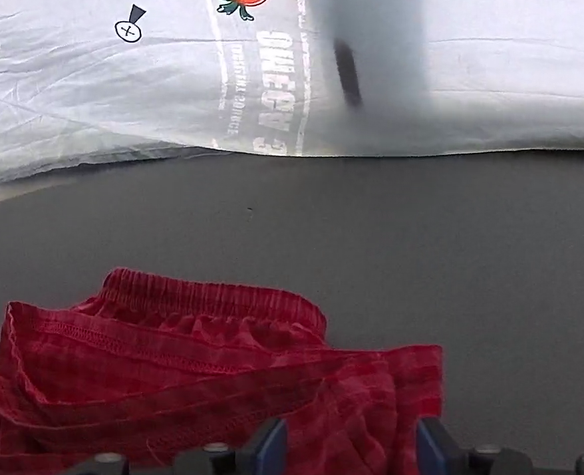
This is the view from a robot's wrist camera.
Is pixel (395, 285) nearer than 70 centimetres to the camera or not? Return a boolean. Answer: true
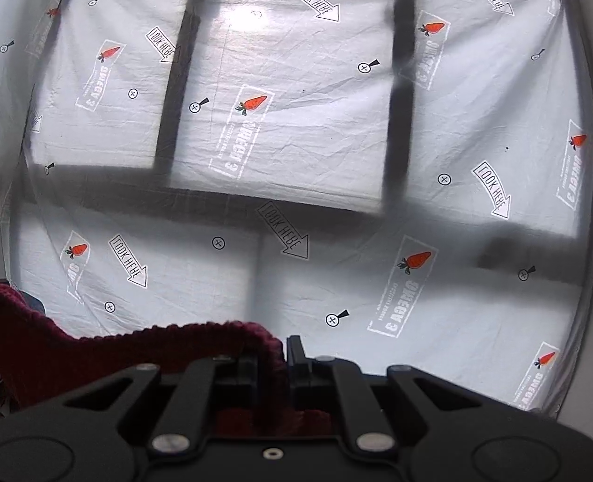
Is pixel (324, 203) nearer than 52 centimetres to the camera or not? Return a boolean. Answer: false
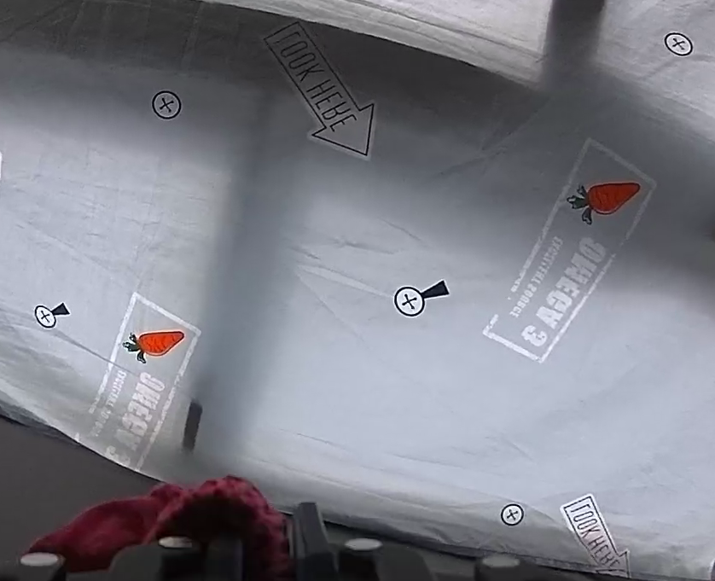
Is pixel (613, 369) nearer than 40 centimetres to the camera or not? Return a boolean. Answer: false
